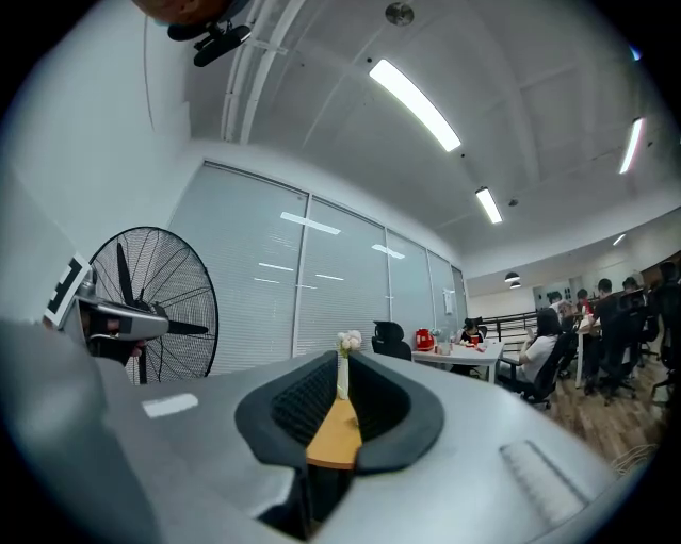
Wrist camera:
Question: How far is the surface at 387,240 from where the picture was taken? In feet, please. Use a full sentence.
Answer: The surface at 387,240 lies at roughly 7.1 ft from the camera.

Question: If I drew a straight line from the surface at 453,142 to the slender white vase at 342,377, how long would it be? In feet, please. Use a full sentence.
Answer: Measured in 3D, the distance from the surface at 453,142 to the slender white vase at 342,377 is 7.8 ft.

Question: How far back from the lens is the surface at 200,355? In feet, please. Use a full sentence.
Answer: The camera is separated from the surface at 200,355 by 1.5 ft.

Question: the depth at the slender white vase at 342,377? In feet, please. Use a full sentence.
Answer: The photo places the slender white vase at 342,377 at a depth of 2.4 ft.

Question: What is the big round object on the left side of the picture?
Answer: It is a large black fan with a wire cage around its blades.

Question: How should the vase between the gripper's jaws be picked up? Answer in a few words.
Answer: Grip its body gently, keep upright

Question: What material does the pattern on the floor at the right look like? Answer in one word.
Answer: Wood

